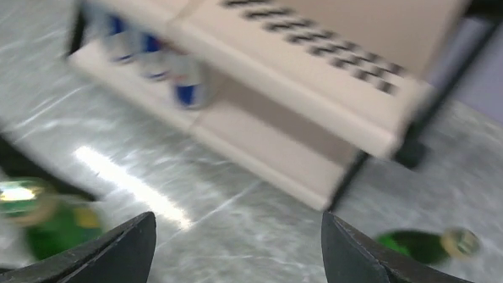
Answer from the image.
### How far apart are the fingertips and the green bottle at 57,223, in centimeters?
14.0

